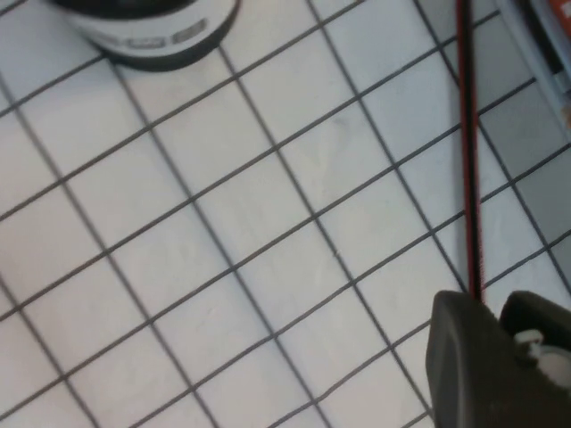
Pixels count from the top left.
### What's the range from the camera to the spot at (274, 352)?
0.275 metres

### The spot at (408, 251) — depth?
0.278 metres

### Determine whether the spot at (83, 260) is located at a distance greater than 0.19 metres from the camera.
yes

### Depth of the spot at (369, 181) from the viewer?
0.273 metres

### Can you estimate how far the spot at (369, 181) is from the spot at (408, 251)?
0.041 metres

### Please determine how far apart the spot at (258, 282) and the spot at (274, 352) are.
0.037 metres

